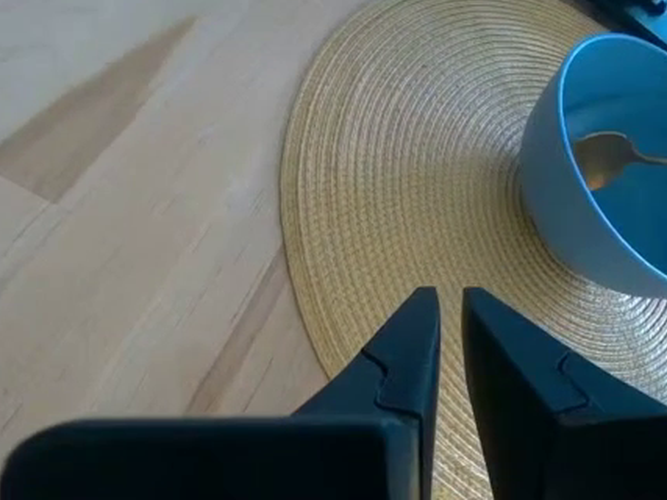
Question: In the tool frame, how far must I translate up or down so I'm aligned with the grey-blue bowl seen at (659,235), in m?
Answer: Down by 0.056 m

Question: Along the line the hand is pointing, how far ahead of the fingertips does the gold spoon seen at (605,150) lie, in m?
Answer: 0.204 m

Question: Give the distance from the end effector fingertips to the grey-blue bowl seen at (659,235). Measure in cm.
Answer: 23.3 cm

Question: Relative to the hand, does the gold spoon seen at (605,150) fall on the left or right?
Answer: Right

